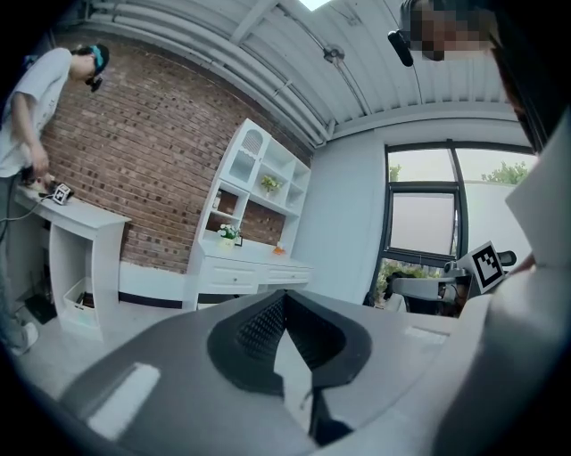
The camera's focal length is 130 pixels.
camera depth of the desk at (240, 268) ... 30.6 in
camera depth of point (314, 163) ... 84.2 in
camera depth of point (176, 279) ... 39.8 in
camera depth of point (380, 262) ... 53.5 in
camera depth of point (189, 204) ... 42.6 in
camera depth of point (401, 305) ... 35.2 in
